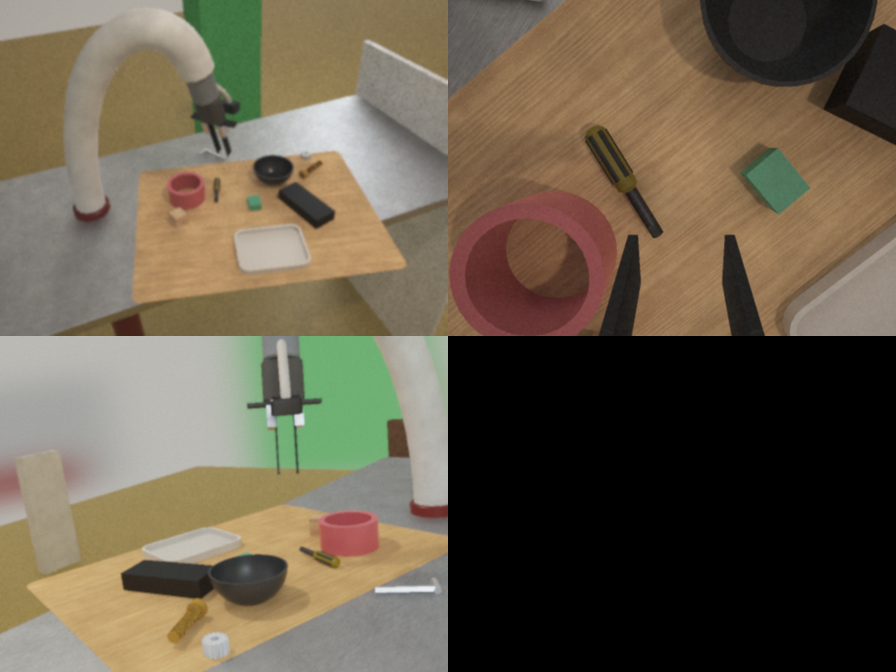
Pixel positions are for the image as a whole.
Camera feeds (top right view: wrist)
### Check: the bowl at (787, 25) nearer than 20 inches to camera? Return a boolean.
true

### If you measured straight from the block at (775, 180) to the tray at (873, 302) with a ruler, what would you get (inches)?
5.4

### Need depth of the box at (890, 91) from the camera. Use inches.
8.0

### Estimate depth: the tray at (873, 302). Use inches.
9.5

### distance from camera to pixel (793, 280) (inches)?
9.5

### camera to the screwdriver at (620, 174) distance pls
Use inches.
8.5

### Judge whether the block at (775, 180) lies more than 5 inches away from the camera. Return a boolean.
true

